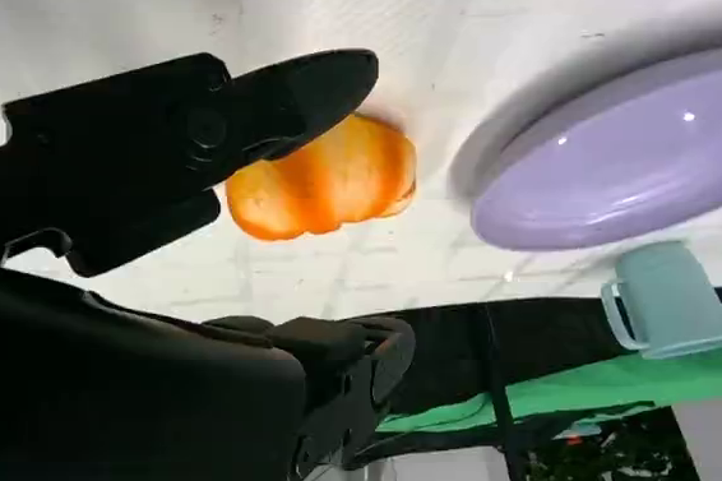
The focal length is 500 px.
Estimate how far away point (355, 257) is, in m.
0.418
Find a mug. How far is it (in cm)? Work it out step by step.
Position in the image: (666, 291)
Edge pixels: (609, 320), (712, 286)
Span in pixels = sqrt((712 - 609)^2 + (320 - 286)^2) = 108 px
Real span: about 9.2 cm
Distance from the camera = focal length * real span / span in pixels = 500 * 9.2 / 108 = 42.6 cm
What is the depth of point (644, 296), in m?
0.458
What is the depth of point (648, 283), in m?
0.460
